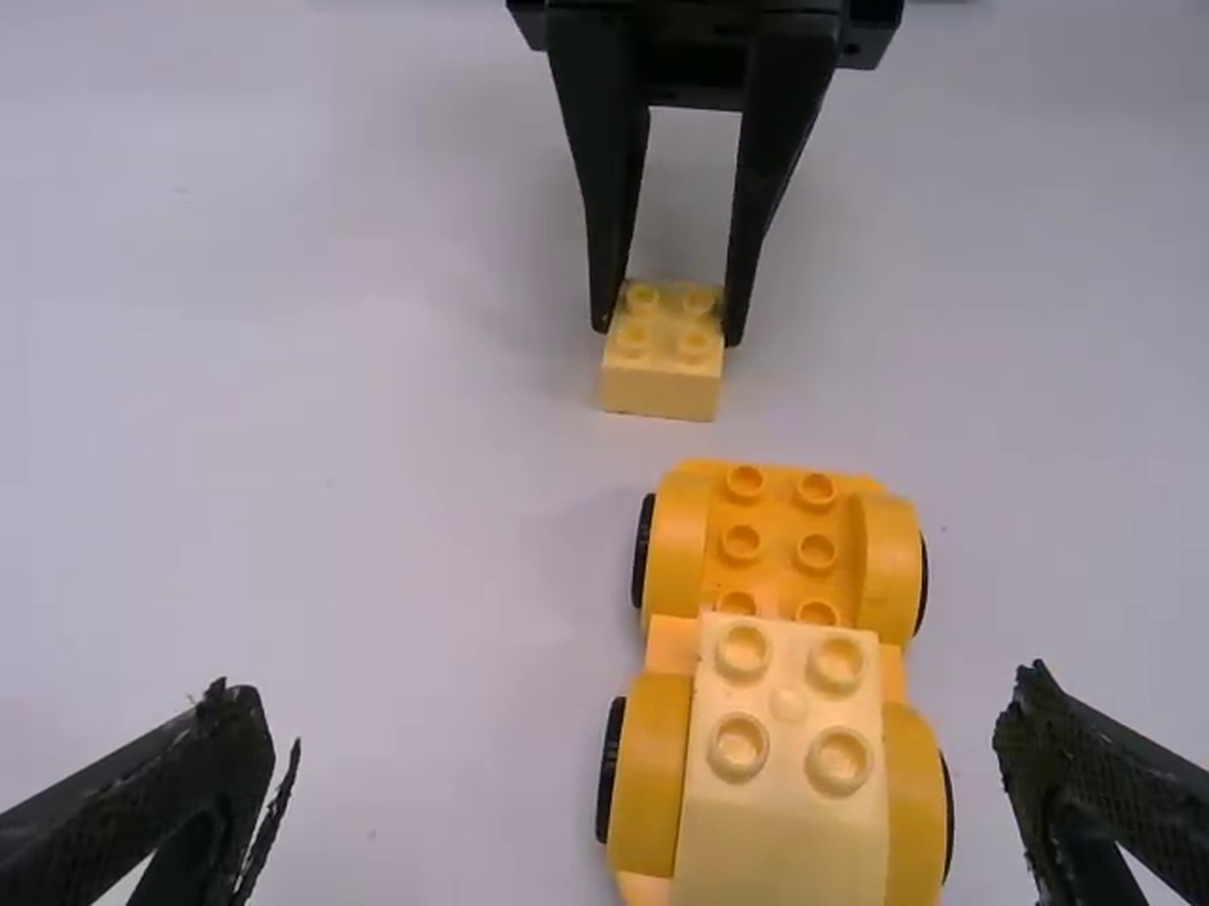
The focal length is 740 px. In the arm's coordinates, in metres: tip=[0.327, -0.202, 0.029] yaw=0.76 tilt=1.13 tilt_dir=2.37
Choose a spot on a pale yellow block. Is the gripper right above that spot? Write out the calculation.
Pale yellow block: pixel (784, 772)
Going straight down, the gripper lands at: (640, 802)
Error right in the image ~ 0.023 m
Error up in the image ~ 0.001 m
Image right, in the arm's axes = (cos(yaw), sin(yaw)) = (cos(0.76), sin(0.76)) = (0.725, 0.689)
Image up, in the arm's axes = (-sin(yaw), cos(yaw)) = (-0.689, 0.725)
Move = error right * image right + error up * image up = 0.023 * (0.725, 0.689) + 0.001 * (-0.689, 0.725) = (0.016, 0.017) m
New position = tip + move = (0.327, -0.202) + (0.016, 0.017) = (0.343, -0.185) m
Length of the move = sqrt(0.016**2 + 0.017**2) = 0.023 m
Lined up (within 0.02 m)? 0.023 >= 0.02, so no
